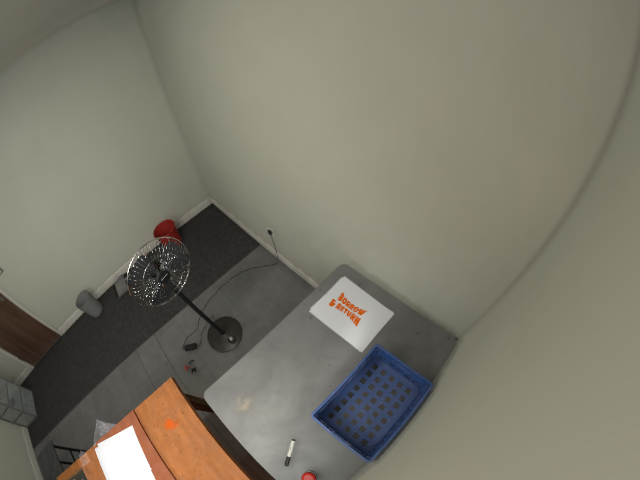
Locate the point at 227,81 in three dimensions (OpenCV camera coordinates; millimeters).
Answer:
(-485, -831, 1151)

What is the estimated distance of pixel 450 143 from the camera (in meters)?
0.612

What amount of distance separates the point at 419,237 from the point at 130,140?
102.01 inches

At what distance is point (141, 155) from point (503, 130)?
2815 millimetres

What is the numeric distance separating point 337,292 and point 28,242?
2934mm

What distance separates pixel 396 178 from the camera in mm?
842

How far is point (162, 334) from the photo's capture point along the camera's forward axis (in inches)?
79.71

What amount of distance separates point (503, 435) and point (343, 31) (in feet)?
3.101

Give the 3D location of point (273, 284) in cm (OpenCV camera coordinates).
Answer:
(-41.1, 39.3, 228.3)

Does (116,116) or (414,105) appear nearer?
(414,105)

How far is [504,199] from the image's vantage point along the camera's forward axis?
58.4 cm

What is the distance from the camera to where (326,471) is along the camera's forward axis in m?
0.802

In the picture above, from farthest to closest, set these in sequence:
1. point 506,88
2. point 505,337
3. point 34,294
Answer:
point 34,294 > point 505,337 > point 506,88

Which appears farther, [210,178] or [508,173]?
[210,178]

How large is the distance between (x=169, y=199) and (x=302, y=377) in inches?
97.58

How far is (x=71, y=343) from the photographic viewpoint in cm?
193.1

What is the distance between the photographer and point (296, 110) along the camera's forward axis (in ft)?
3.163

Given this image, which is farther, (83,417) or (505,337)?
(83,417)

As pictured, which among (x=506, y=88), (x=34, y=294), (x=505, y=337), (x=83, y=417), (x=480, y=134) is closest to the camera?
(x=506, y=88)

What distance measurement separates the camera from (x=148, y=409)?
94.7 centimetres

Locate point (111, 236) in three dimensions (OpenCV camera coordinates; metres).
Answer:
(-2.249, -0.038, 2.222)

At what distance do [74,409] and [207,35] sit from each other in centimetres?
345.0

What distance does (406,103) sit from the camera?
0.628m
